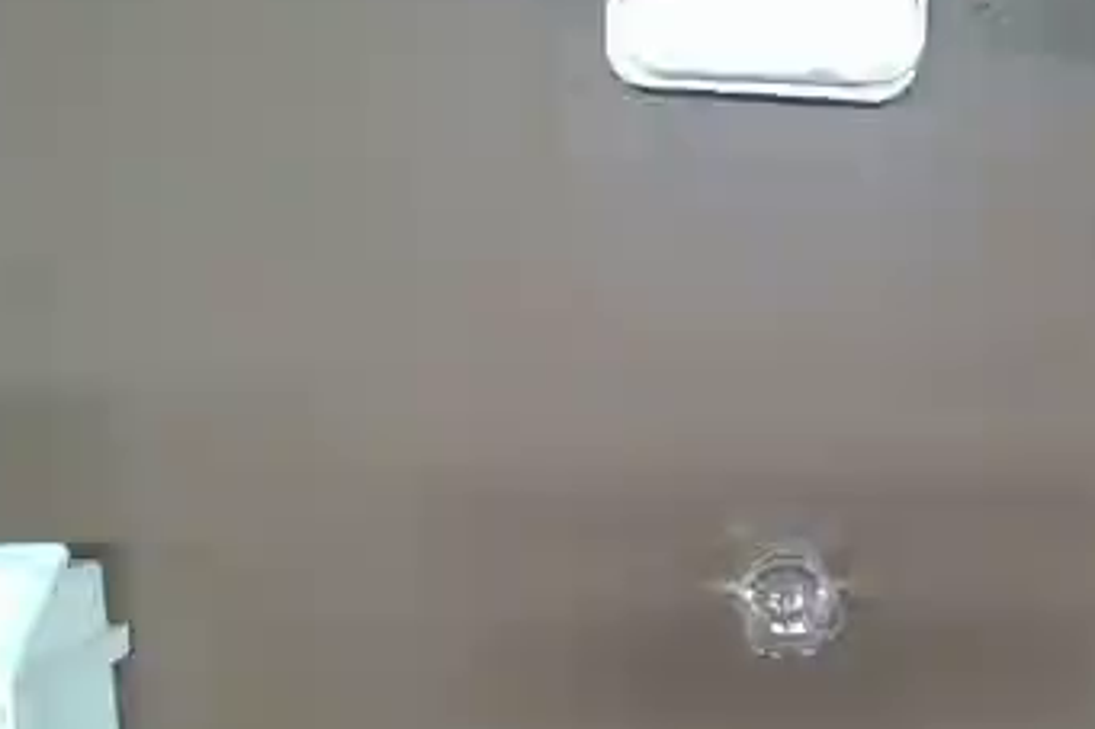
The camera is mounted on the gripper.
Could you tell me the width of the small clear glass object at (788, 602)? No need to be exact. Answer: 56 millimetres
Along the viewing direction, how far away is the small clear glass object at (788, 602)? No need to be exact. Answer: 651 millimetres
